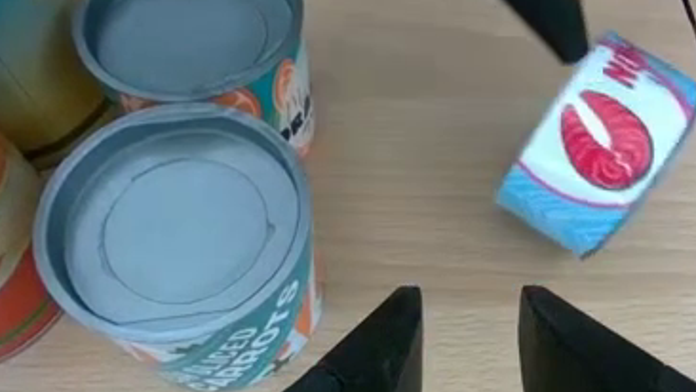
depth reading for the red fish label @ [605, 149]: 157 millimeters
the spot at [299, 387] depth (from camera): 69 millimeters
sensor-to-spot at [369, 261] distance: 207 millimeters
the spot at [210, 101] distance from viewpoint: 171 millimeters
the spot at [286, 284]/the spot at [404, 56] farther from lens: the spot at [404, 56]
